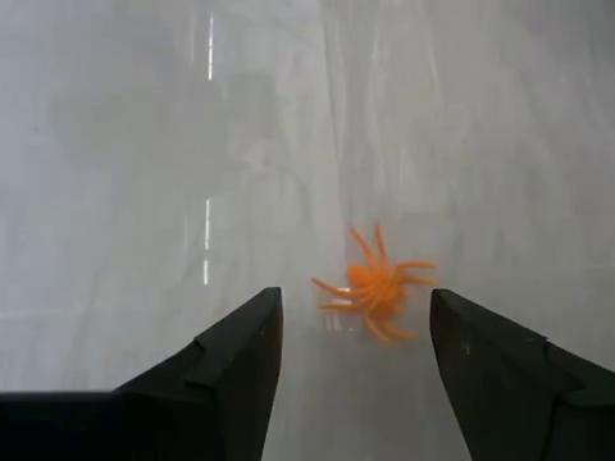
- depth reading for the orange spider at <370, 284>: 12 cm
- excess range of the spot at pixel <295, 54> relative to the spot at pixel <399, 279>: 3 cm
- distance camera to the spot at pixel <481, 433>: 8 cm
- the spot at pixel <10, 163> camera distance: 14 cm
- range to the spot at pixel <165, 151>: 14 cm
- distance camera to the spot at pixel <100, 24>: 15 cm
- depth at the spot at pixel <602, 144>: 13 cm
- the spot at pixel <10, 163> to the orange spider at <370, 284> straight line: 12 cm
